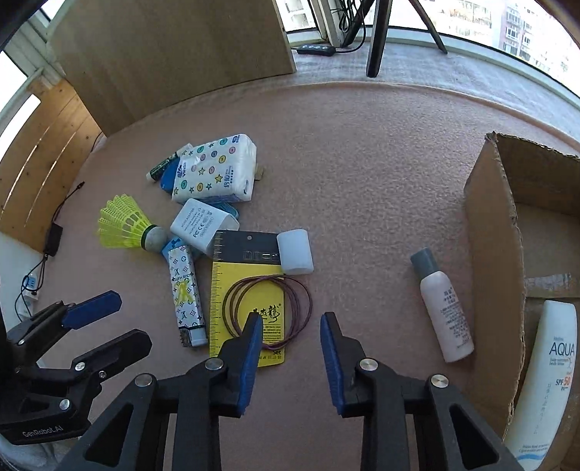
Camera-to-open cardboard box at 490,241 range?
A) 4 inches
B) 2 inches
A
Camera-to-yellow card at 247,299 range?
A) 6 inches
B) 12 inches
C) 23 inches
A
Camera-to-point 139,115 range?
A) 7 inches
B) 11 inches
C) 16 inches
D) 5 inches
C
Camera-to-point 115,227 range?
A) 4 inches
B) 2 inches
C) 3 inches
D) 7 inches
D
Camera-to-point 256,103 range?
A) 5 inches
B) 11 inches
B
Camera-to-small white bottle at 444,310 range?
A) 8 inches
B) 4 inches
B
